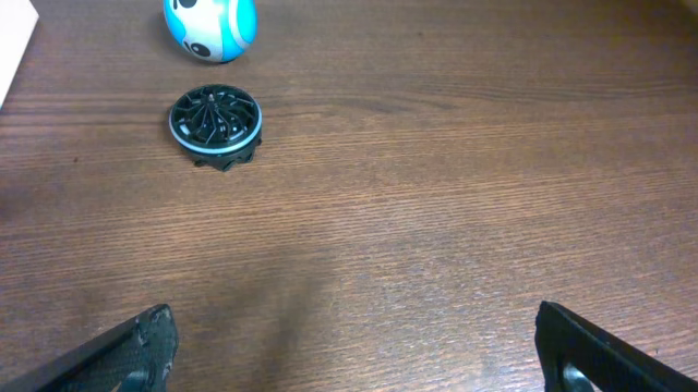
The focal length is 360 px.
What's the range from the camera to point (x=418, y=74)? approx. 29.5 cm
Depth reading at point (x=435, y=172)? approx. 24.3 cm
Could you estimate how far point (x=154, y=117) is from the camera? approx. 23.2 cm
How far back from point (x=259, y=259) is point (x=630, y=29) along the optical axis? approx. 19.5 cm
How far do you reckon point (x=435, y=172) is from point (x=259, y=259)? approx. 13.0 cm
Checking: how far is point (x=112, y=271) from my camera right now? approx. 17.9 cm
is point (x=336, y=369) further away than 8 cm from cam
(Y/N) Y
